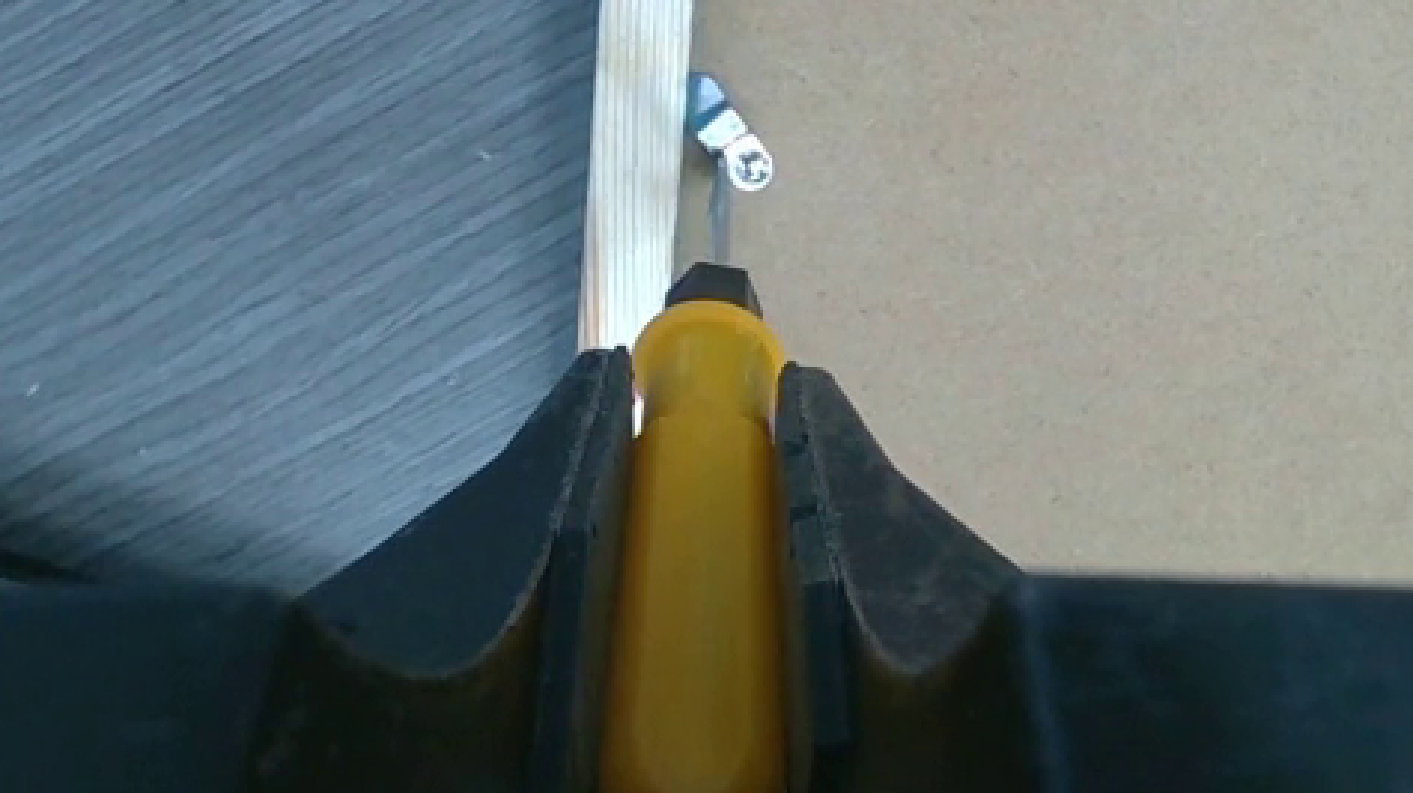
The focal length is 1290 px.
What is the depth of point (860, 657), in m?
0.03
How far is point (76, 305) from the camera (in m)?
0.23
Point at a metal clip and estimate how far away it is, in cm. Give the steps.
Pixel: (728, 135)
Edge pixels: (686, 89), (765, 183)
Span in pixels = √((765 − 686)² + (183 − 89)²) = 123 px
True span ≈ 2.2 cm
Depth = focal length × true span / span in pixels = 1290 × 2.2 / 123 = 23.1 cm
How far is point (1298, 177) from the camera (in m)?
0.23
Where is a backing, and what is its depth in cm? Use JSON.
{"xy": [1363, 49], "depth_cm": 22.8}
